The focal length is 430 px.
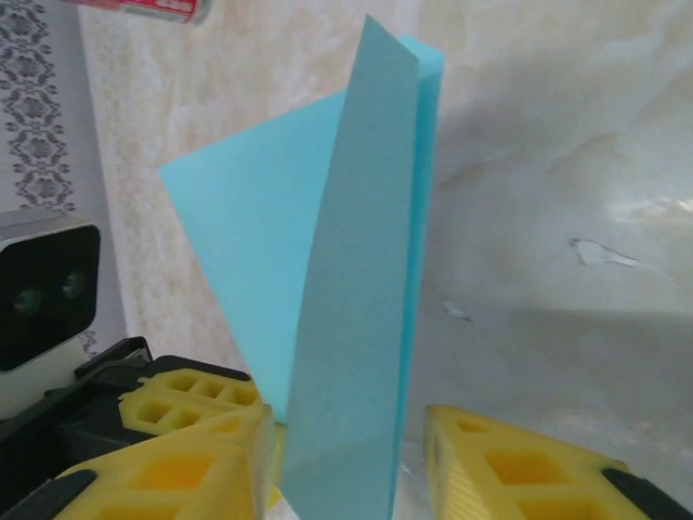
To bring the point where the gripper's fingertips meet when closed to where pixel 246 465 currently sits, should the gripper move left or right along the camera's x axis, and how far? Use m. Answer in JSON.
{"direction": "left", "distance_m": 0.018}

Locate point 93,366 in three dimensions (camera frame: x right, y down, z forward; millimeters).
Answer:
(-103, 42, 172)

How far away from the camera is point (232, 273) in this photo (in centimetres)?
12.1

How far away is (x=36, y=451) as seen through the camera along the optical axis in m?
0.13

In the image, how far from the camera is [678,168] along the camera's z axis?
0.10m

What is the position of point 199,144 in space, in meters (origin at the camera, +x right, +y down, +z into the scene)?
(-0.109, -0.089, 0.316)

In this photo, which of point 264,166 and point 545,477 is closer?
point 545,477

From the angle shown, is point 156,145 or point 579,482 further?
point 156,145

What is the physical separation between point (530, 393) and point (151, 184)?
414 millimetres

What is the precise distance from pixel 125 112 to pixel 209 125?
243 millimetres

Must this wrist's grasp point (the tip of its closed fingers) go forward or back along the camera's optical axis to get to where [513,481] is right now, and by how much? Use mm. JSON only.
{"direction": "back", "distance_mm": 20}

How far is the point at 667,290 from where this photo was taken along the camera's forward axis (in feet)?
0.33

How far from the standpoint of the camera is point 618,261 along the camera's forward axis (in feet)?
0.36

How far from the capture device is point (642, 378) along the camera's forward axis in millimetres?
108

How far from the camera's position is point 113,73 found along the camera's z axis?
493mm

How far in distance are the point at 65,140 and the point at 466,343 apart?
71.5 centimetres

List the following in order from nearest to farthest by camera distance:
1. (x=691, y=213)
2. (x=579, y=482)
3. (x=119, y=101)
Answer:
(x=579, y=482) < (x=691, y=213) < (x=119, y=101)

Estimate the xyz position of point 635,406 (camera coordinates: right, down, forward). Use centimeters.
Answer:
(7.6, 3.7, 11.0)

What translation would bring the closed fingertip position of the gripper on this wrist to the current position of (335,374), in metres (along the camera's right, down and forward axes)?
(-0.003, -0.010, 0.003)

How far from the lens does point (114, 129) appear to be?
20.78 inches

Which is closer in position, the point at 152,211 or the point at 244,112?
the point at 244,112

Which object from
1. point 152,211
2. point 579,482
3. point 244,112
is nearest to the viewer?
point 579,482

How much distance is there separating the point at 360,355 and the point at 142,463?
0.159 ft

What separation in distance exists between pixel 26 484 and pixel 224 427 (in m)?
0.09

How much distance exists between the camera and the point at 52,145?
63.3cm

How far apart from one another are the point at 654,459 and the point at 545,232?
0.214 feet

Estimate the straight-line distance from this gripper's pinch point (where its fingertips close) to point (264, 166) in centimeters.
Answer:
6.5
